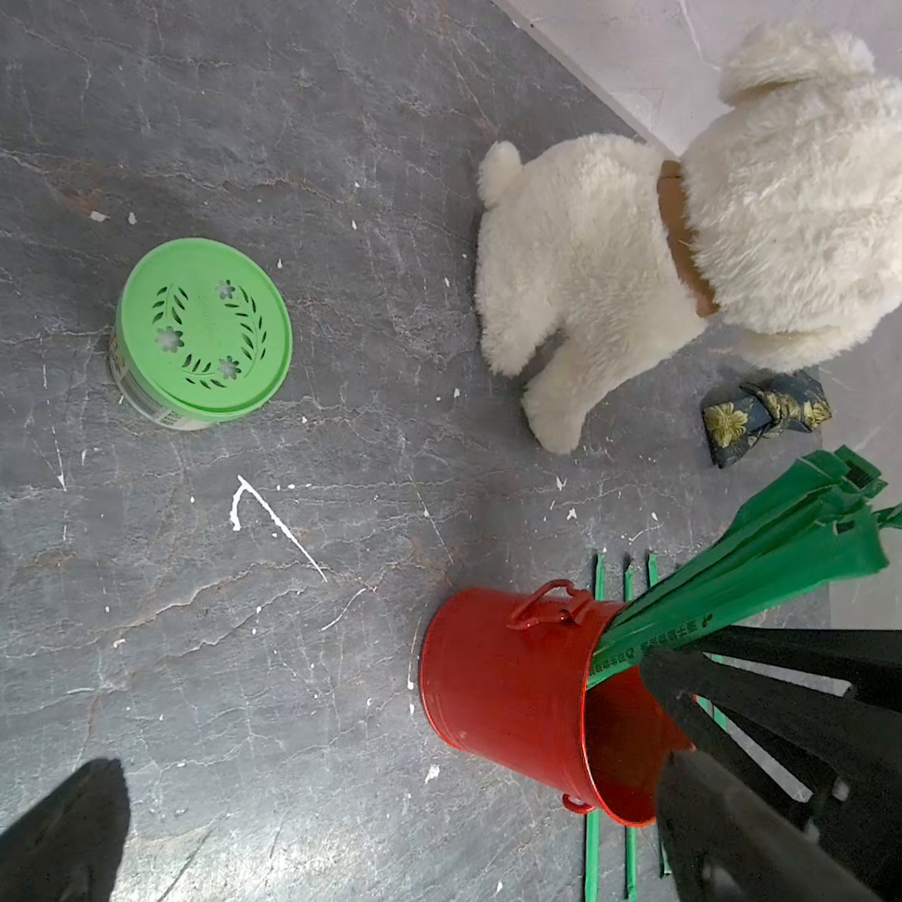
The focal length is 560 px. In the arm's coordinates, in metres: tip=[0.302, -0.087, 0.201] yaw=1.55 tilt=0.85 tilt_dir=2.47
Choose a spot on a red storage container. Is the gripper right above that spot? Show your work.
Red storage container: at (498, 682)
Where the gripper would land: (153, 666)
Error right in the picture: about 0.147 m
Error up in the picture: about -0.012 m
Picture right, in the arm's axes = (cos(yaw), sin(yaw)) = (cos(1.55), sin(1.55)) = (0.021, 1.000)
Picture up, in the arm's axes = (-sin(yaw), cos(yaw)) = (-1.000, 0.021)
Move = error right * picture right + error up * picture up = 0.147 * (0.021, 1.000) + (-0.012) * (-1.000, 0.021) = (0.015, 0.147) m
Target = tip + move = (0.302, -0.087) + (0.015, 0.147) = (0.317, 0.060) m
Distance to move = sqrt(0.015^2 + 0.147^2) = 0.148 m
Lined up (within 0.02 m)? 0.148 >= 0.02, so no
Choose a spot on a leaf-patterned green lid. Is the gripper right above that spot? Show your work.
Leaf-patterned green lid: at (201, 323)
Where the gripper would land: (153, 666)
Error right in the picture: about -0.002 m
Error up in the picture: about 0.127 m
Picture right, in the arm's axes = (cos(yaw), sin(yaw)) = (cos(1.55), sin(1.55)) = (0.021, 1.000)
Picture up, in the arm's axes = (-sin(yaw), cos(yaw)) = (-1.000, 0.021)
Move = error right * picture right + error up * picture up = -0.002 * (0.021, 1.000) + 0.127 * (-1.000, 0.021) = (-0.127, 0.001) m
Target = tip + move = (0.302, -0.087) + (-0.127, 0.001) = (0.175, -0.086) m
Distance to move = sqrt((-0.127)^2 + 0.001^2) = 0.127 m
Lined up (within 0.02 m)? 0.127 >= 0.02, so no
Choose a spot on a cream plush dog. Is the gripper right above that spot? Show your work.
Cream plush dog: at (592, 261)
Where the gripper would land: (153, 666)
Error right in the picture: about 0.202 m
Error up in the picture: about 0.201 m
Picture right, in the arm's axes = (cos(yaw), sin(yaw)) = (cos(1.55), sin(1.55)) = (0.021, 1.000)
Picture up, in the arm's axes = (-sin(yaw), cos(yaw)) = (-1.000, 0.021)
Move = error right * picture right + error up * picture up = 0.202 * (0.021, 1.000) + 0.201 * (-1.000, 0.021) = (-0.197, 0.206) m
Target = tip + move = (0.302, -0.087) + (-0.197, 0.206) = (0.105, 0.119) m
Distance to move = sqrt((-0.197)^2 + 0.206^2) = 0.285 m
Lined up (within 0.02 m)? 0.285 >= 0.02, so no
